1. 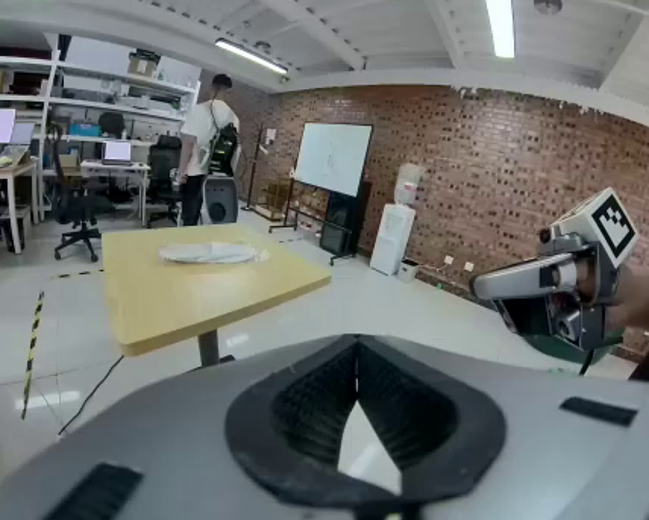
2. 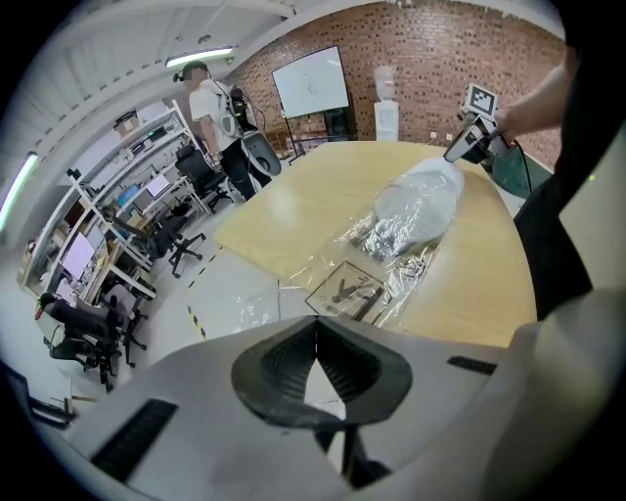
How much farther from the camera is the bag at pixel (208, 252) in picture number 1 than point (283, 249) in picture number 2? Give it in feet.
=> 1.4 ft
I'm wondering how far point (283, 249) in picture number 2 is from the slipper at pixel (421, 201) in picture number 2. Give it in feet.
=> 0.8 ft
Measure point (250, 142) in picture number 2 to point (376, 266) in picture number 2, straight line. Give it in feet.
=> 4.9 ft
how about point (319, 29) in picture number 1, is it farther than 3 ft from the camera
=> Yes
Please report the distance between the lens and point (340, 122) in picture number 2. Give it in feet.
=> 6.2 ft
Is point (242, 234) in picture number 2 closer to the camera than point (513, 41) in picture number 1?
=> Yes
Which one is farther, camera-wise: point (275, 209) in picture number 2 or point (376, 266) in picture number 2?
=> Point (275, 209) in picture number 2
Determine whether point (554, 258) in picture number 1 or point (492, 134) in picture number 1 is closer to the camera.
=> Point (554, 258) in picture number 1
